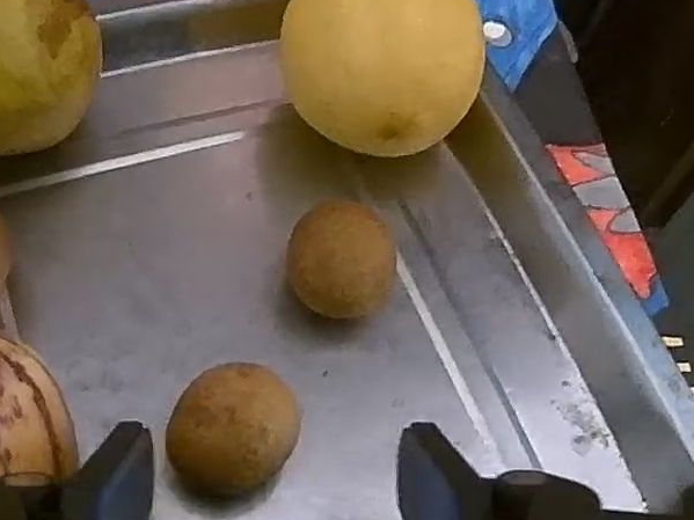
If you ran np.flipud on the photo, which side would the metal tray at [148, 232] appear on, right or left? left
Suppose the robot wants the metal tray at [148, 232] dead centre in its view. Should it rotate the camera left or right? left
